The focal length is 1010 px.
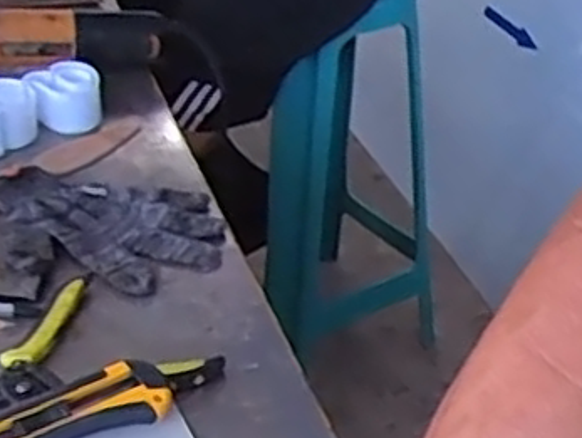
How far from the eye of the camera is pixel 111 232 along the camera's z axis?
2.550 feet

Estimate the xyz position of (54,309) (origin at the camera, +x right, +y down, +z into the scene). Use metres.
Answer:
(-0.159, 0.061, 0.682)

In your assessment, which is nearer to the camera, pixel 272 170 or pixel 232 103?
pixel 232 103

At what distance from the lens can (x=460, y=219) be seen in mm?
2106

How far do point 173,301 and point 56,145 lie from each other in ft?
0.825

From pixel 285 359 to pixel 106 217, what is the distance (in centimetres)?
21.0

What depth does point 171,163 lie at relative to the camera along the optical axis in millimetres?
895

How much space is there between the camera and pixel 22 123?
0.871m

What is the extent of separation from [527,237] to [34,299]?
1657mm

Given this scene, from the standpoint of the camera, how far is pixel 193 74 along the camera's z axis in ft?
4.410

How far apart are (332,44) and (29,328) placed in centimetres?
90.3

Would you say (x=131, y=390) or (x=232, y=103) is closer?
(x=131, y=390)

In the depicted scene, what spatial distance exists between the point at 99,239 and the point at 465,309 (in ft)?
4.028

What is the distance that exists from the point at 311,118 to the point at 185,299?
0.894 m

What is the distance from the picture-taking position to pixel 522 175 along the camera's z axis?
223.5cm

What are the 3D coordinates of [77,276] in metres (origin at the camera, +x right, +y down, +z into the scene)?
(-0.152, 0.041, 0.724)

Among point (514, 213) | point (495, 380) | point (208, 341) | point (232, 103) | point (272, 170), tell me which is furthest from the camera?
point (514, 213)

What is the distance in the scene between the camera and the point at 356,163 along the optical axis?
241.5cm

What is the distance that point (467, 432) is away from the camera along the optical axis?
1.015 feet

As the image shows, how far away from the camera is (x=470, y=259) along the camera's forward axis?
6.959 ft

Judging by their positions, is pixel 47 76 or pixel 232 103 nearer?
pixel 47 76

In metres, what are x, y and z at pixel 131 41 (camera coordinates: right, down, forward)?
(-0.165, -0.184, 1.045)

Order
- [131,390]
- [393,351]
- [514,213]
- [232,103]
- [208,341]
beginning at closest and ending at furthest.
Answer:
[131,390] < [208,341] < [232,103] < [393,351] < [514,213]
